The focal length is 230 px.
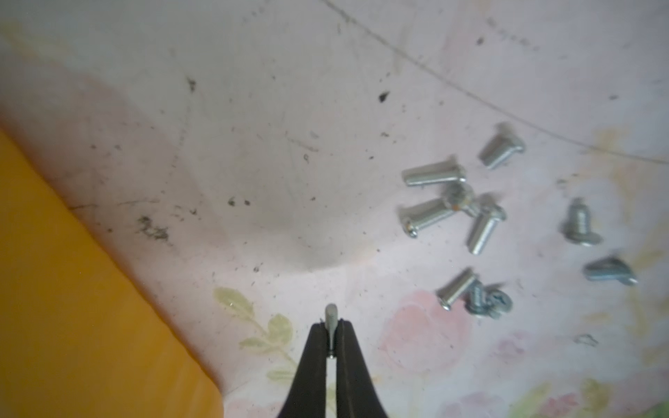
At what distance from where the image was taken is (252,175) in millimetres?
93

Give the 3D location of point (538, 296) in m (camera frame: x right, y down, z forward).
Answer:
(0.113, 0.047, 0.127)

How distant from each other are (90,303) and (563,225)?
0.200 m

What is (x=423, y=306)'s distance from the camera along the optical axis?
0.127 m

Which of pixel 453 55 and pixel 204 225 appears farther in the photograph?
pixel 204 225

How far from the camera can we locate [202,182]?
94 mm

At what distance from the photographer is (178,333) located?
12.9 centimetres

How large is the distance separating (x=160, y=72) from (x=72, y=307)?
82 millimetres

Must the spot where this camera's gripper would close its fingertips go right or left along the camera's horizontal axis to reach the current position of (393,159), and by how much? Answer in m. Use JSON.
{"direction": "right", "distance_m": 0.025}

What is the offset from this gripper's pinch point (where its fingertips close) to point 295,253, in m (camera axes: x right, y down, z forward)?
(-0.017, -0.029, 0.015)

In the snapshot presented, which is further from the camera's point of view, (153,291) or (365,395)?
(153,291)

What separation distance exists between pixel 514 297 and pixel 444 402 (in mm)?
97

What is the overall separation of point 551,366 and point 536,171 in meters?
0.141

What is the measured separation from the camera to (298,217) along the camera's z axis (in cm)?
10.2

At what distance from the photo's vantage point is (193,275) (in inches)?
4.46

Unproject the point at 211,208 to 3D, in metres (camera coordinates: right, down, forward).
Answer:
(-0.050, 0.001, 0.099)

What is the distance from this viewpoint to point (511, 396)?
16.8cm

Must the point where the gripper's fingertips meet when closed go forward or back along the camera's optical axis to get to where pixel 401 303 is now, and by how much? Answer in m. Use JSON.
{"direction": "forward", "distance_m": 0.031}

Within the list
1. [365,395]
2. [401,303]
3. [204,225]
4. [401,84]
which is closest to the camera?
[365,395]

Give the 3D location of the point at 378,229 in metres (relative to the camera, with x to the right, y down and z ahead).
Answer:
(0.022, 0.010, 0.106)

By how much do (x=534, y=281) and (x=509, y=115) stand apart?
0.285ft

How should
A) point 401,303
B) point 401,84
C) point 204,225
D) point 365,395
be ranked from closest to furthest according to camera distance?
point 365,395, point 401,84, point 204,225, point 401,303

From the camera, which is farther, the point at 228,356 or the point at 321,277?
the point at 228,356

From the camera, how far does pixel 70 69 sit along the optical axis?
3.01 inches

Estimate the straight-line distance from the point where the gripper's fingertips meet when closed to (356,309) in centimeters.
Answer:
3.4

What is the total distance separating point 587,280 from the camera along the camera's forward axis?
0.124 metres

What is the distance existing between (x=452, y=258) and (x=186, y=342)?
5.90 inches
